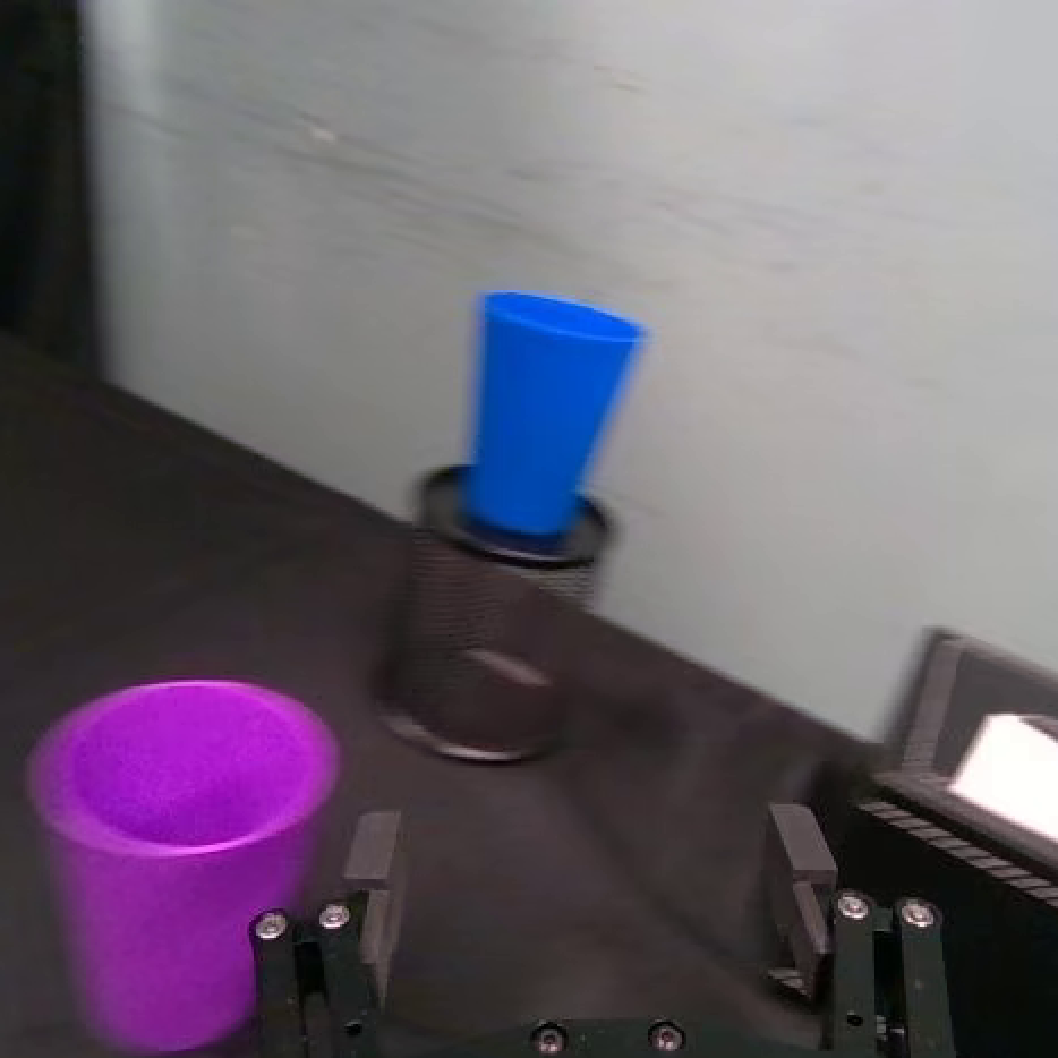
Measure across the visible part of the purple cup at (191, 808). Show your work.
True size ~ 9.3 cm
Opposite edges: (162, 684), (242, 1023)
Size in pixels = sqrt((242 - 162)**2 + (1023 - 684)**2) = 348 px
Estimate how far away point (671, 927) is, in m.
0.309
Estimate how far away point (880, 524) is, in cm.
70.7
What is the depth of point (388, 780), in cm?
34.5
